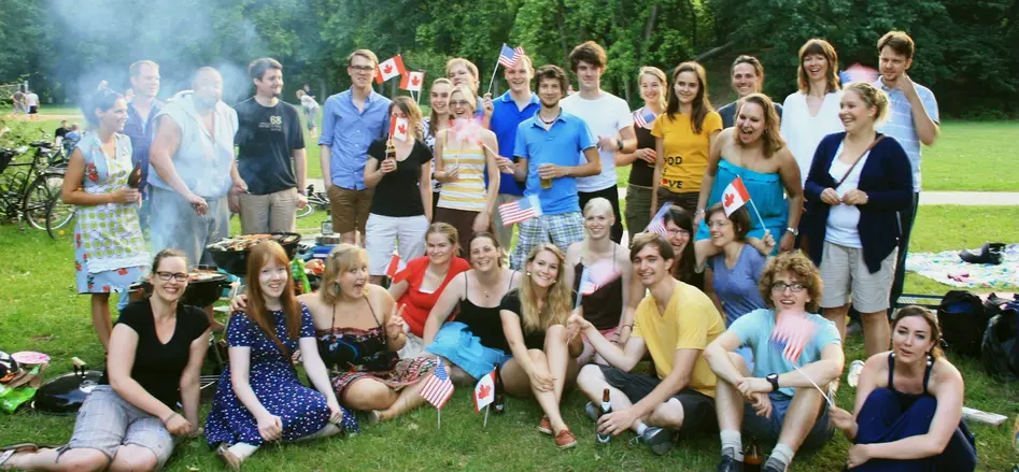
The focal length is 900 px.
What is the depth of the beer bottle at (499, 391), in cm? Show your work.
Edges: (498, 363), (498, 413)
Physical size ≈ 27.5 cm
Size in the image = 413 − 363 = 50 px
Distance from the camera = focal length × physical size ÷ size in the image = 900 × 27.5 ÷ 50 = 495.0 cm
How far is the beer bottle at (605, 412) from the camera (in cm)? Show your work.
Edges: (604, 388), (603, 443)
Physical size ≈ 28.2 cm
Size in the image = √((604 − 603)² + (443 − 388)²) = 55 px
Distance from the camera = focal length × physical size ÷ size in the image = 900 × 28.2 ÷ 55 = 461.5 cm
